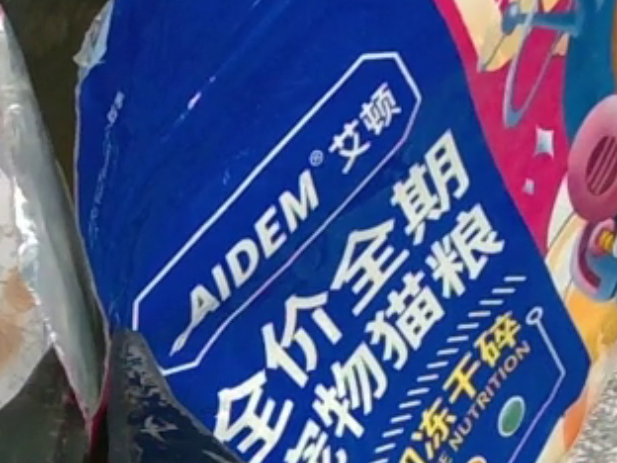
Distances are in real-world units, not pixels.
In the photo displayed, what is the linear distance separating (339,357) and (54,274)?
8.6cm

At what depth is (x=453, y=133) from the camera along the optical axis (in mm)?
191

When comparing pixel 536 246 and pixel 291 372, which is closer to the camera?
pixel 291 372

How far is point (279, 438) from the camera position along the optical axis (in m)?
0.176

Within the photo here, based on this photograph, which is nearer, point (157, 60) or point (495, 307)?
point (157, 60)

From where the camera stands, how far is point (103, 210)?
132 mm

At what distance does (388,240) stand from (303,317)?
26mm

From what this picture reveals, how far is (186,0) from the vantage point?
13.6 cm

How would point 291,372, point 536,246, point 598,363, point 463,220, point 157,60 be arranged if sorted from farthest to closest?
point 598,363 → point 536,246 → point 463,220 → point 291,372 → point 157,60

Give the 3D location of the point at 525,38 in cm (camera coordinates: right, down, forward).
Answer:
(4.5, -4.1, 19.7)

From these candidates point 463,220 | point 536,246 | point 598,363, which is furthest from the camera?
point 598,363

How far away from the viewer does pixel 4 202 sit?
0.508 meters

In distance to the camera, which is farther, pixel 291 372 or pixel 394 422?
pixel 394 422

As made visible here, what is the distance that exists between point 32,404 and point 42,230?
0.024 m

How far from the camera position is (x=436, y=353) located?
210mm

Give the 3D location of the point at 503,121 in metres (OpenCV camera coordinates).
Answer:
(0.041, -0.024, 0.201)

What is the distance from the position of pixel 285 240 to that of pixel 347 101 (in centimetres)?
2.8

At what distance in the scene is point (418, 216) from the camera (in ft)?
0.629

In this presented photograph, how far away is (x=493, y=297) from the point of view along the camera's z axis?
0.220m

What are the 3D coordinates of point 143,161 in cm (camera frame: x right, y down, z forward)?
(-2.7, -1.1, 13.7)

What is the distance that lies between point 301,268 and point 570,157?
0.087 m

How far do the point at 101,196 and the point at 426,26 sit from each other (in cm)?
7.8

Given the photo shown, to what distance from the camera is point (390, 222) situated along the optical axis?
0.610 feet
